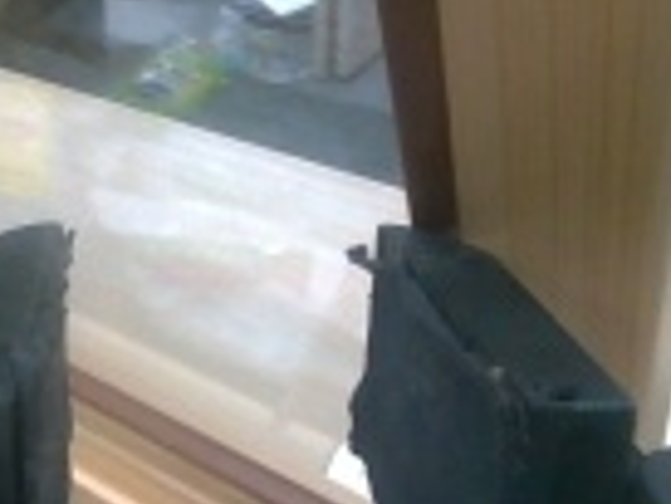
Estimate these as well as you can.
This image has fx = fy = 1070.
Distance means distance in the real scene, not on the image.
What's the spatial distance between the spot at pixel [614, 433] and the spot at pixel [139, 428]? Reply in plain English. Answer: 17.8 cm
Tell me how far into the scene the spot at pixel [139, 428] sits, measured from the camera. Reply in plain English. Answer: Close to 23.9 cm.
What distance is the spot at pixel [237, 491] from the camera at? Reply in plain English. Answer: It's 23.0 cm away.
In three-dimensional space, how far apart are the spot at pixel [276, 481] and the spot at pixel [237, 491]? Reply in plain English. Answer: Estimated: 1.0 cm.
